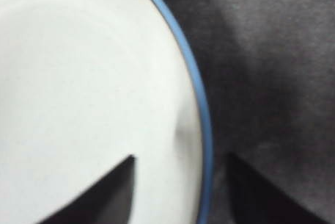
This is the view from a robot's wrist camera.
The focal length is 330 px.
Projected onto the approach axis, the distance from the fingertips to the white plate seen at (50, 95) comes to 0.059m.
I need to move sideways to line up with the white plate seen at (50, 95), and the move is 0.070m to the left.
